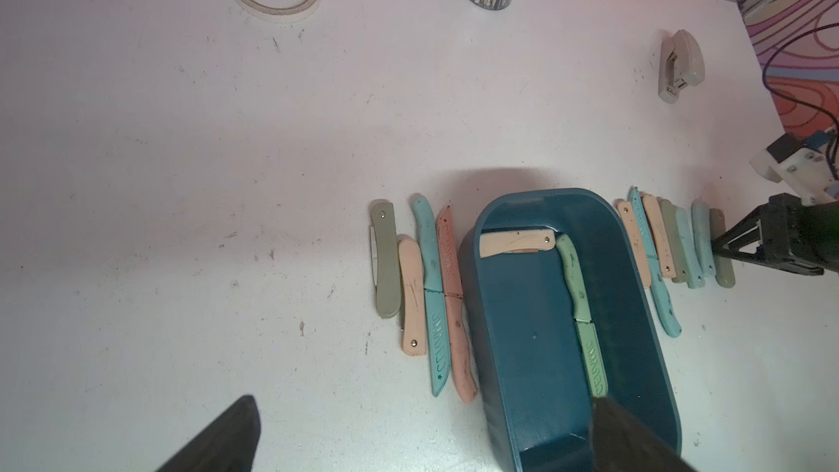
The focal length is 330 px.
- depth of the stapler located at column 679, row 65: 46.9 centimetres
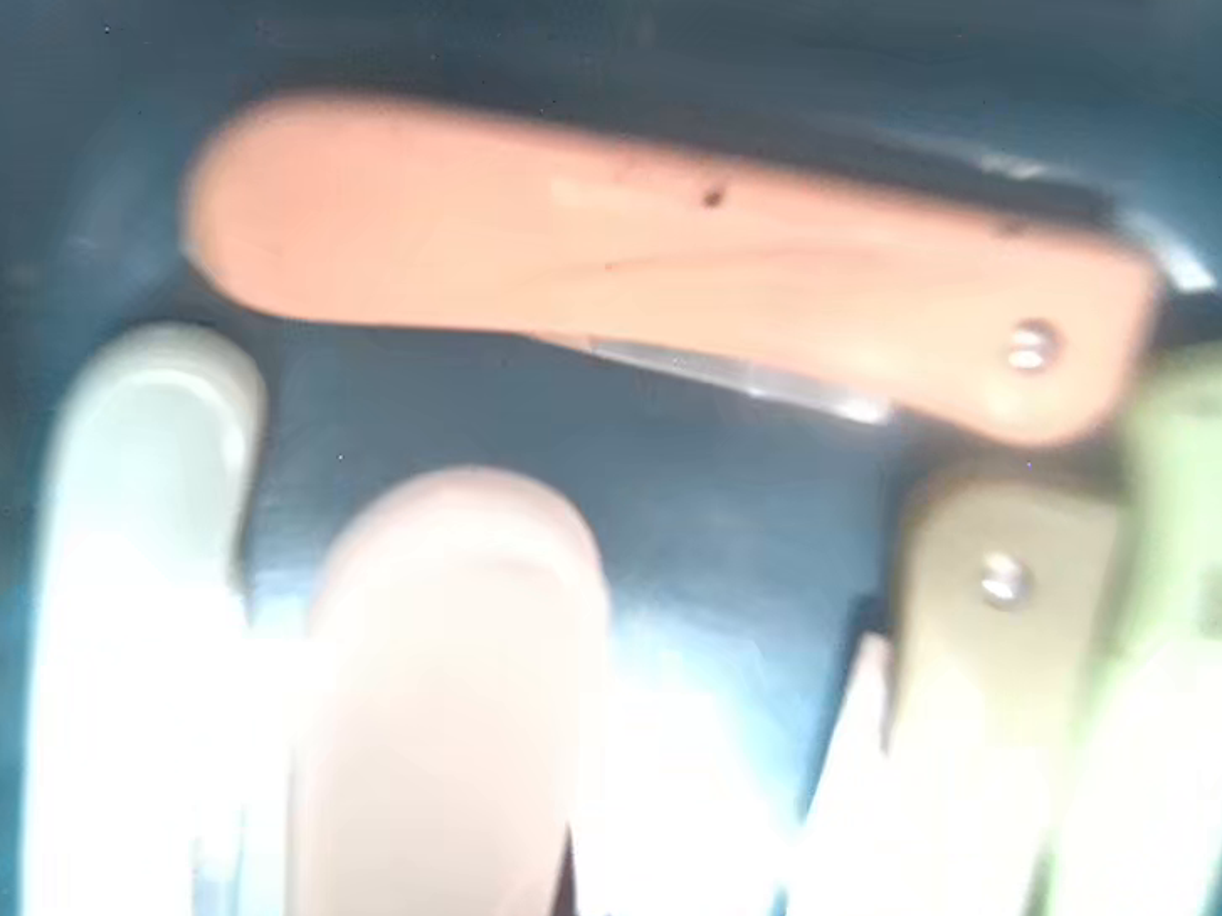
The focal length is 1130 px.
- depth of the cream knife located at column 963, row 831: 13.1 centimetres
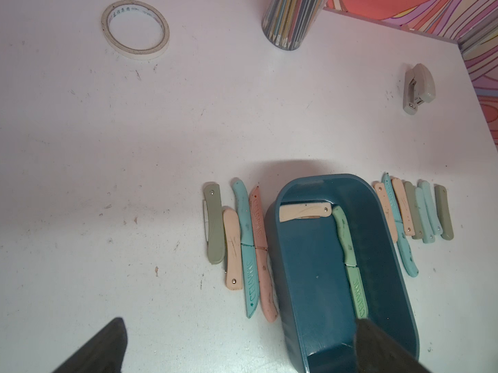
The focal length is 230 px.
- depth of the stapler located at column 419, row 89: 45.9 centimetres
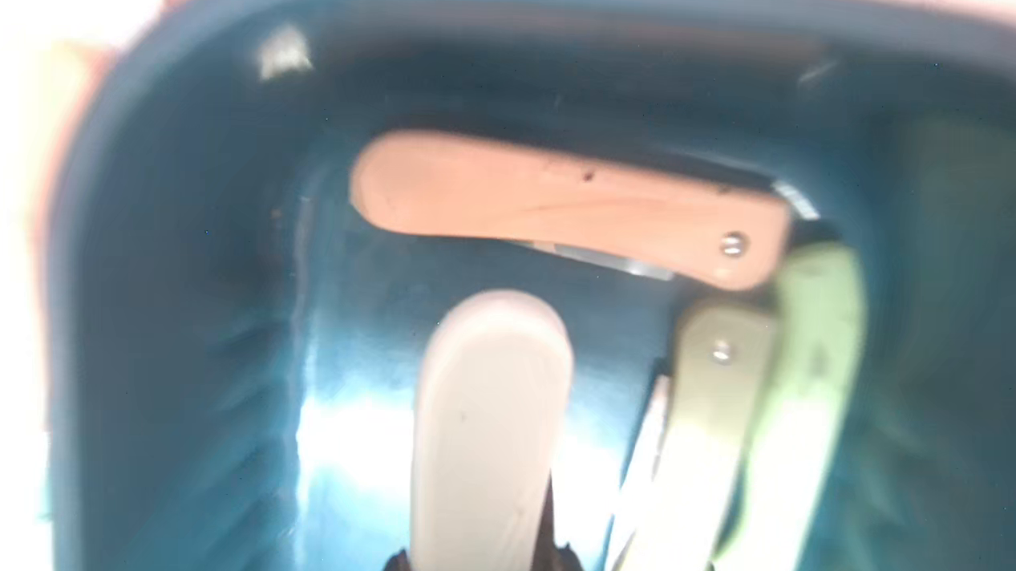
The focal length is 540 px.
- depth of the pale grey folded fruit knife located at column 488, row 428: 8.0 centimetres
